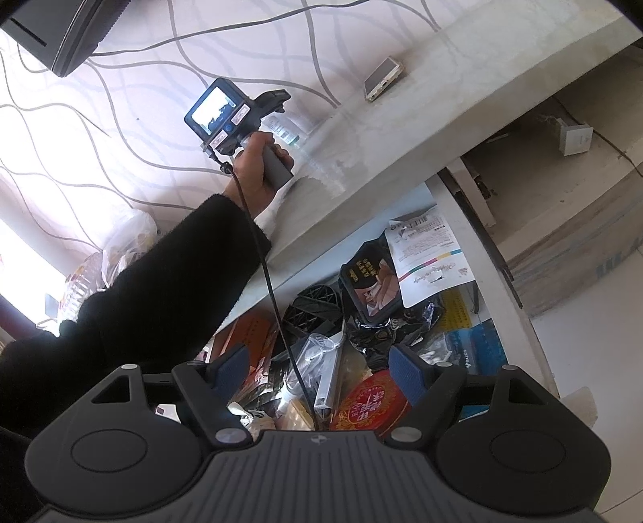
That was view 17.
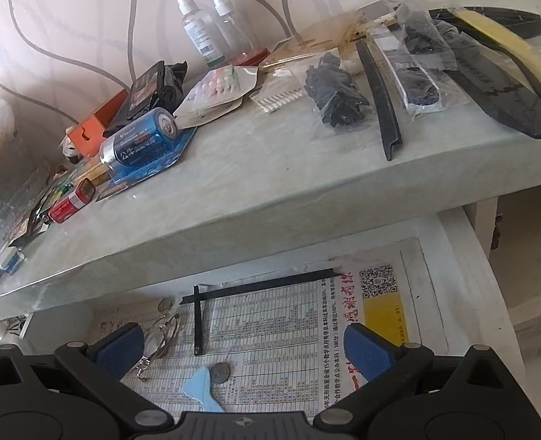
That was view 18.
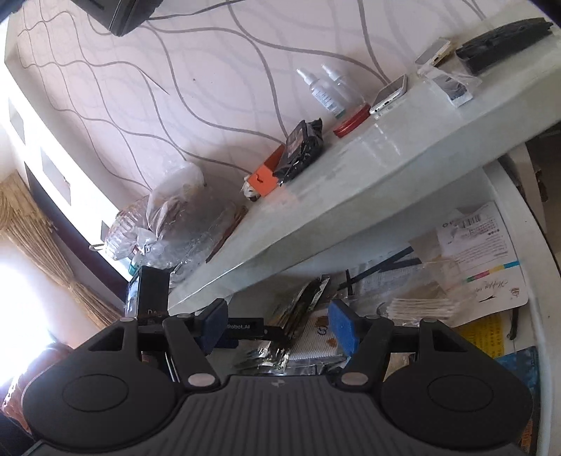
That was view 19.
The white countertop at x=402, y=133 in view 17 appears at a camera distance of 24.4 cm.
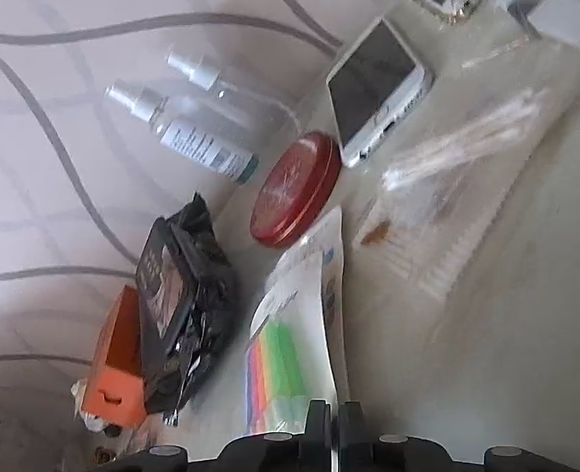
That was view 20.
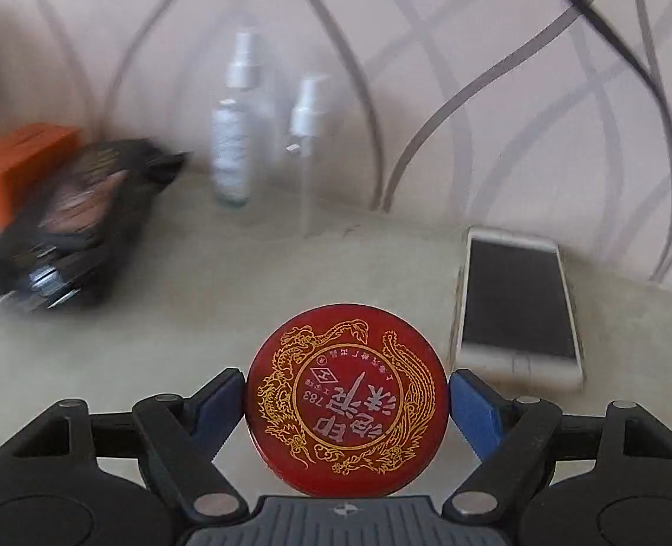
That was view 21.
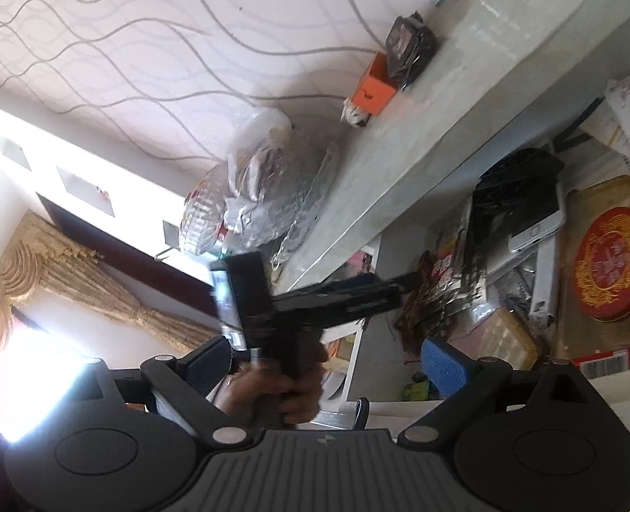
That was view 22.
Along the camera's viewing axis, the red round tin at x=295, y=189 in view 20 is 27.5 cm out.
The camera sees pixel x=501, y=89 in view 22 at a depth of 17.0 cm.
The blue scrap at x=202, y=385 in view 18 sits 24.5 cm from the camera.
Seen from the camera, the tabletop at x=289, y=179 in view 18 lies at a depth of 14.8 cm.
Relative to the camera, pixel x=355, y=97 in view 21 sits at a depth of 28.6 cm.
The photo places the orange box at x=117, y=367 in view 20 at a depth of 36.6 cm.
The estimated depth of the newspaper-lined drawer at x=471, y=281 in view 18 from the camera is 12.6 cm.
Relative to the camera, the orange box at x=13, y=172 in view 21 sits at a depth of 23.7 cm.
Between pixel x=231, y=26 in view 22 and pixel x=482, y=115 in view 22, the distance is 56.2 cm.
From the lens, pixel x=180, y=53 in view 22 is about 59.1 cm away.
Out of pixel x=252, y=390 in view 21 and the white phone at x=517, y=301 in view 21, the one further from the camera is the white phone at x=517, y=301 in view 21.
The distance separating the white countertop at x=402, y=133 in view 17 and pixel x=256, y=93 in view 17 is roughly 39.0 cm.
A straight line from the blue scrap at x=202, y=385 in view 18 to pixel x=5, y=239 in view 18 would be 38.3 cm long.
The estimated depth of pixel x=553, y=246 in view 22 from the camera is 19.8 cm.
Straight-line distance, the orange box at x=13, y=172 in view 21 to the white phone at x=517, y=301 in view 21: 34.4 cm.
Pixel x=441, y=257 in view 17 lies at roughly 24.0 cm from the camera.
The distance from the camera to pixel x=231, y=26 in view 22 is 51.8 cm.
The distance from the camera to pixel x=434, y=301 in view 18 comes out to 21.3 cm.
